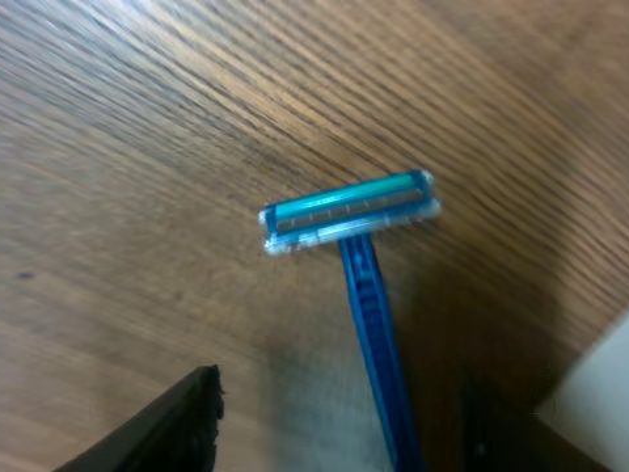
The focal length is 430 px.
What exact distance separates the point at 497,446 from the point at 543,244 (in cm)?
8.5

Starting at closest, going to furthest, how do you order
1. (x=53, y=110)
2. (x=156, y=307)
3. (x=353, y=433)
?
(x=53, y=110), (x=156, y=307), (x=353, y=433)

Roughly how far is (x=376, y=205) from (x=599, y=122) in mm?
74

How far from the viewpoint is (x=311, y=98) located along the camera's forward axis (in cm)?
11.7

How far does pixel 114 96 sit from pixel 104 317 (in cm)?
6.6

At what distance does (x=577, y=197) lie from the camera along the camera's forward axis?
130 mm

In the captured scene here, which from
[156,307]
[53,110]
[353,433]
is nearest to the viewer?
[53,110]

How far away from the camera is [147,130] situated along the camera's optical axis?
0.117m

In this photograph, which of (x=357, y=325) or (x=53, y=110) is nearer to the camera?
(x=53, y=110)

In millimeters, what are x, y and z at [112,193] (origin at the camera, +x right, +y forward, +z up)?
(-56, 122, 12)

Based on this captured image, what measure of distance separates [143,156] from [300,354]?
78 millimetres

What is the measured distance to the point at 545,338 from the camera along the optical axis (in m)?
0.147

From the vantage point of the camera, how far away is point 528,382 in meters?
0.153

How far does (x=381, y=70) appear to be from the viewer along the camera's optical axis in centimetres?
11.5

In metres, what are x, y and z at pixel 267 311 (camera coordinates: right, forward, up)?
(-0.015, 0.137, -0.024)

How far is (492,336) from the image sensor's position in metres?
0.145

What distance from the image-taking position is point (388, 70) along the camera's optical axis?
0.115 meters

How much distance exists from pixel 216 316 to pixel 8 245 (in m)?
0.061

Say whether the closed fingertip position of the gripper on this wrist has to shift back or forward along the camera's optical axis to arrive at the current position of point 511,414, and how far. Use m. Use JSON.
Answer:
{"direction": "back", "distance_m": 0.027}

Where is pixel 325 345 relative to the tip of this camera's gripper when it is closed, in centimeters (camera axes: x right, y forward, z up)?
(-0.1, 4.7, -0.3)

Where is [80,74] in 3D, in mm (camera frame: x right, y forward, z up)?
(-59, 112, 41)

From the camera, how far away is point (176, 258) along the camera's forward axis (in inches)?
5.10

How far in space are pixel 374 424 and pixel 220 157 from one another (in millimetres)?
108

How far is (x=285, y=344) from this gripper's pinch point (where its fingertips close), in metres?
0.049

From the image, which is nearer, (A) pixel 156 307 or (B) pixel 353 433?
(A) pixel 156 307

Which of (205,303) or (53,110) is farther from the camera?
(205,303)

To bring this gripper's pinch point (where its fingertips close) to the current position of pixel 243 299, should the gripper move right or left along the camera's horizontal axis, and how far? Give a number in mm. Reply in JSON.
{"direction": "left", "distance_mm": 27}
